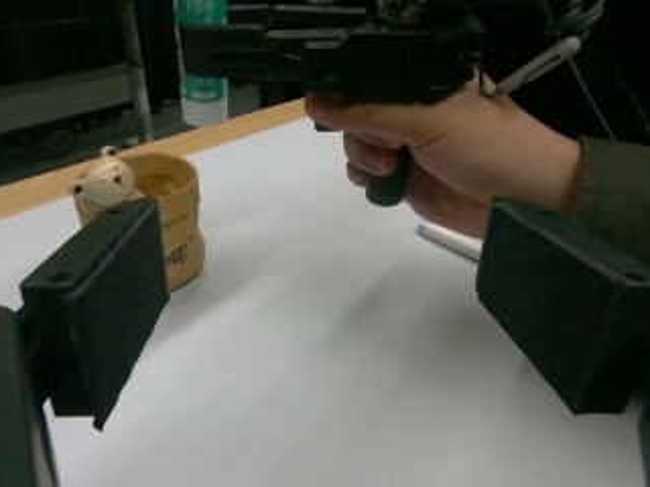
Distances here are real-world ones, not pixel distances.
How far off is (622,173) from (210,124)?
0.671 ft

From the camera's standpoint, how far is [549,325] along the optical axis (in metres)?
0.090

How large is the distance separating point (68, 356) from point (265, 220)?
0.322m

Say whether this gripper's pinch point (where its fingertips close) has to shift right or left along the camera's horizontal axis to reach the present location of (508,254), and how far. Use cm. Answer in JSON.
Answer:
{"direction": "right", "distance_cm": 3.9}

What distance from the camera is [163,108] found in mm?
2351

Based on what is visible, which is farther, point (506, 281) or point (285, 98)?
point (285, 98)

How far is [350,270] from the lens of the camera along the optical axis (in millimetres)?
341

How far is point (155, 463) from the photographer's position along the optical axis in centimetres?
20.4

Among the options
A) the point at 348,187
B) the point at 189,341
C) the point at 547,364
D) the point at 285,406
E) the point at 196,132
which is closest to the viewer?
the point at 547,364

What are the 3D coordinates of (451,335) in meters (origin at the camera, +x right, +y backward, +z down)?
(0.082, -0.294, 0.060)

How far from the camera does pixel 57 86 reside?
5.073 feet

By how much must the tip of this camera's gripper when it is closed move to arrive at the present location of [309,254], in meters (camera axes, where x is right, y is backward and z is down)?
(-0.014, -0.240, 0.007)

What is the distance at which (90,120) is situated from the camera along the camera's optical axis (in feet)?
6.825

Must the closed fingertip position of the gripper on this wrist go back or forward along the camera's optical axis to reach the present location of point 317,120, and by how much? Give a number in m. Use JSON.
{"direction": "forward", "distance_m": 0.103}

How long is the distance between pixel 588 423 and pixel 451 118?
0.589 ft

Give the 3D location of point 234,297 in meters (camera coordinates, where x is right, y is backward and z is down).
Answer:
(-0.064, -0.305, 0.038)

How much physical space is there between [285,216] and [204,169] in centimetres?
12.3

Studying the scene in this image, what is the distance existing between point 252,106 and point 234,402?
2.439 meters

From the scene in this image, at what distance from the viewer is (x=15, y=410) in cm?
5.0

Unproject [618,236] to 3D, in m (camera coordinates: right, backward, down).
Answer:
(0.136, -0.215, -0.003)

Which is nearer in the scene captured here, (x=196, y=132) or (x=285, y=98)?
(x=196, y=132)

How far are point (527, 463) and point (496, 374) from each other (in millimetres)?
54

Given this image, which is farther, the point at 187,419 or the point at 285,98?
the point at 285,98

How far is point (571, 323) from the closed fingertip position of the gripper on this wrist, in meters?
0.053

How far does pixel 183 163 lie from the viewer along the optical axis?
0.969ft

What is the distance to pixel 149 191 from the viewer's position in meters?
0.313

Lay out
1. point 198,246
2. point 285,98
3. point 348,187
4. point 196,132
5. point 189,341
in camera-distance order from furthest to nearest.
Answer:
1. point 285,98
2. point 196,132
3. point 348,187
4. point 198,246
5. point 189,341
